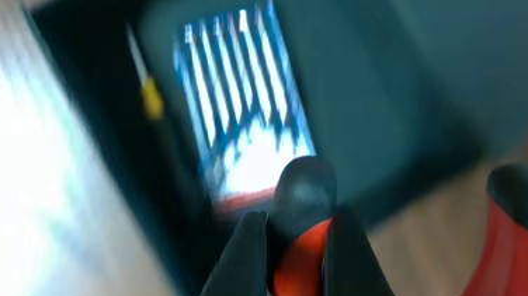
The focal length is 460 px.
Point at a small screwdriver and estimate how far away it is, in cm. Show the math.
Location: (180, 167)
Edges: (126, 29), (198, 213)
Span in pixels = √((198 - 126)² + (213 - 29)²) = 198 px
Actual span ≈ 13.4 cm
Depth = focal length · actual span / span in pixels = 460 · 13.4 / 198 = 31.1 cm
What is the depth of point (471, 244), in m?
0.333
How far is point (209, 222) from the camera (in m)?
0.304
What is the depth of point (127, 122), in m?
0.306
